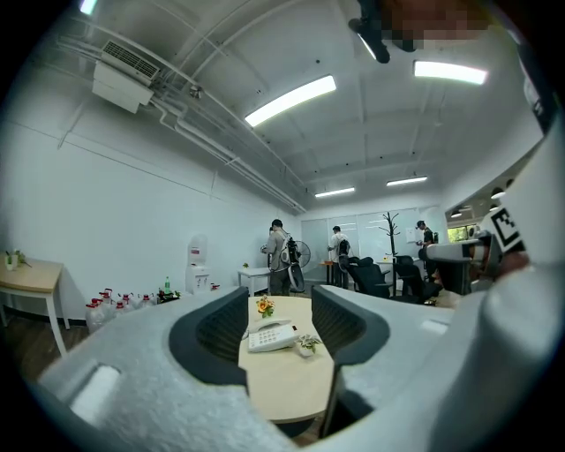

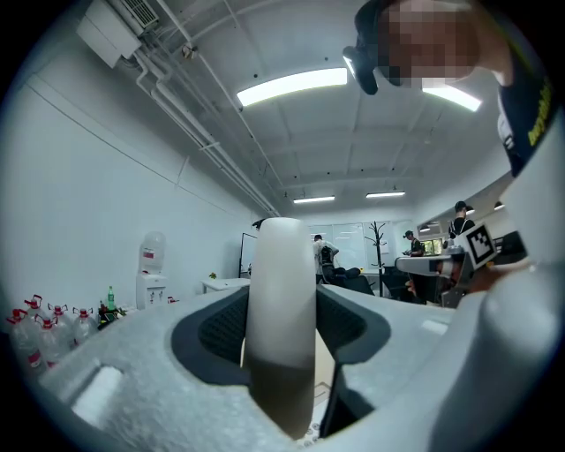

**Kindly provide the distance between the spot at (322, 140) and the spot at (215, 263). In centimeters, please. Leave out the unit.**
353

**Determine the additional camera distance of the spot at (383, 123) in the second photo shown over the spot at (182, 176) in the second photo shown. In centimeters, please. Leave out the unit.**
34

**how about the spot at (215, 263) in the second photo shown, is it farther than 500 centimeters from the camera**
No

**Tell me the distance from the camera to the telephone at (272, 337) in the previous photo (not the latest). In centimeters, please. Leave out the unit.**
44

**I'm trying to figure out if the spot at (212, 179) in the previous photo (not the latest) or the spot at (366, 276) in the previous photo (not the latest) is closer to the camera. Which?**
spot at (366, 276) in the previous photo (not the latest)

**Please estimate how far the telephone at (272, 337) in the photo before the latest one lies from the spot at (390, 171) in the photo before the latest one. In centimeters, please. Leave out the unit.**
551

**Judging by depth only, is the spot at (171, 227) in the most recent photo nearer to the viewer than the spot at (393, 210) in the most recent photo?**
Yes

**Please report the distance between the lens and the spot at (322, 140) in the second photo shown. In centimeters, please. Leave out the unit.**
269

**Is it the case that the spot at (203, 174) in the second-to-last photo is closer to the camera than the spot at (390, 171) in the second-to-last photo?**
Yes

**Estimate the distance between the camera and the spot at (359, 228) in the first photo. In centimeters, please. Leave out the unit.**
445

